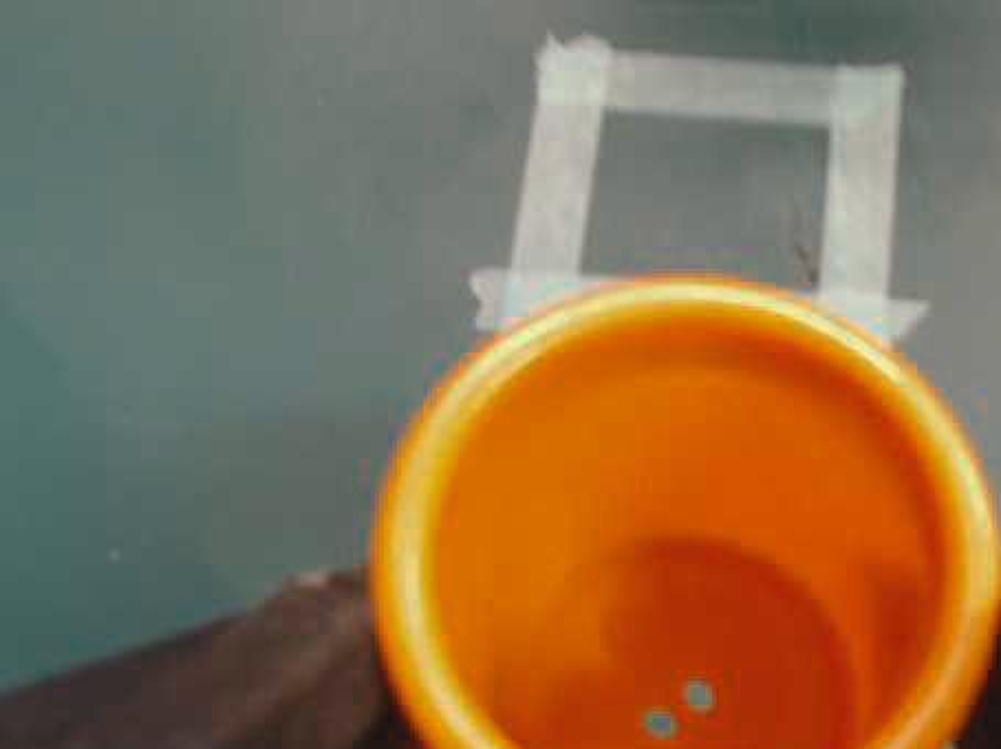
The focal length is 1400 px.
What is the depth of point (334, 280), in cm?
21.7
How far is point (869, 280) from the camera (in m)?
0.220
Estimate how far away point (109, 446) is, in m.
0.208
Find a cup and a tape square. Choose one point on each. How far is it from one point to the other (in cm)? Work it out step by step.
Cup: at (686, 578), depth ≈ 16.3 cm
Tape square: at (711, 186), depth ≈ 22.5 cm
Difference across the image ≈ 6.1 cm
Depth difference = 22.5 - 16.3 = 6.2 cm
Straight-line distance = sqrt(difference across the image^2 + depth difference^2) = sqrt(6.1^2 + 6.2^2) = 8.7 cm
